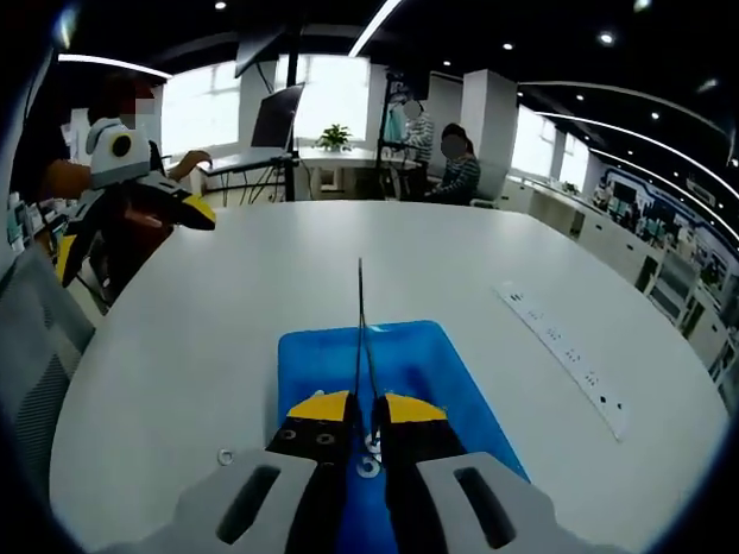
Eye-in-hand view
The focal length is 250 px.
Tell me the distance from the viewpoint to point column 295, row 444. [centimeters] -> I'd estimate 6.2 cm.
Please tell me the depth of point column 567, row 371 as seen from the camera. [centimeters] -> Depth: 20.5 cm.
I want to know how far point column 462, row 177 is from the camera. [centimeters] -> I'd estimate 179.8 cm.
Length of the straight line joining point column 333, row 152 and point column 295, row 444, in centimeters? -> Straight line: 284.5 cm.
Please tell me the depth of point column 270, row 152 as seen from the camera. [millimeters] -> 702 mm, roughly.
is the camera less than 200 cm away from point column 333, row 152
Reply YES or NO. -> NO
